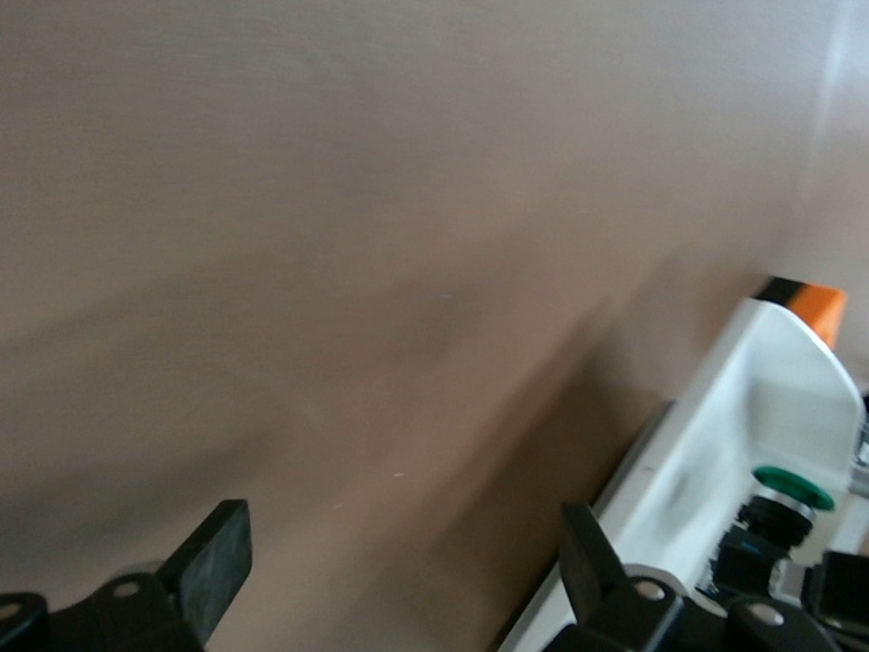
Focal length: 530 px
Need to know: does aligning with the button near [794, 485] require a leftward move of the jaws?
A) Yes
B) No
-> B
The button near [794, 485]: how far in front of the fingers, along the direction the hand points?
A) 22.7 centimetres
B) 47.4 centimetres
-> A
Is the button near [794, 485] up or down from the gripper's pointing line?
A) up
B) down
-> B
